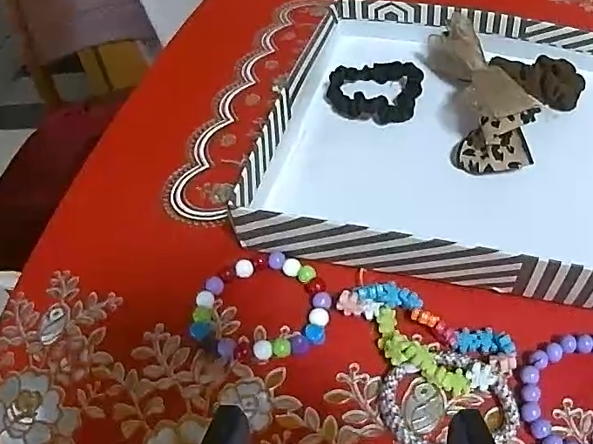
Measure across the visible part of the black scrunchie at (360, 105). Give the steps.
Real size ≈ 6.3 cm
Edges: (326, 93), (420, 93)
Size in the image = 420 − 326 = 94 px
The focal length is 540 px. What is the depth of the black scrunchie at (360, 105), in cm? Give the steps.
Depth = focal length × real size / size in the image = 540 × 6.3 / 94 = 36.2 cm
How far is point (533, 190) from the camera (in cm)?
30.4
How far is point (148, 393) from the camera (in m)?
0.250
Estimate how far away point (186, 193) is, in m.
0.319
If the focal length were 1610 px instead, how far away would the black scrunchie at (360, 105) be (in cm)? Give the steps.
Depth = focal length × real size / size in the image = 1610 × 6.3 / 94 = 107.9 cm
